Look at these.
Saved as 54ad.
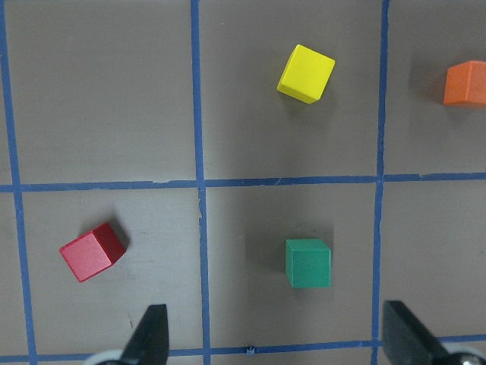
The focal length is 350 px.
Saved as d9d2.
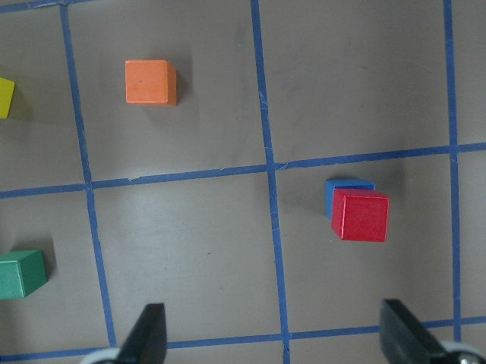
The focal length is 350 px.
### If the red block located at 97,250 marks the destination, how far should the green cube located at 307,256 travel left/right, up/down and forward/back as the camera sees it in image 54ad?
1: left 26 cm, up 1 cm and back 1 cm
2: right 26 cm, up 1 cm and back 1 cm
1

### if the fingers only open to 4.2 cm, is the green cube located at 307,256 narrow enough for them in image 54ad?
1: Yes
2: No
2

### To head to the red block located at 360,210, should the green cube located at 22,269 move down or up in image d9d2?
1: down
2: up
2

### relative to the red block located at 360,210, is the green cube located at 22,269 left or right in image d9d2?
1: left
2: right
1

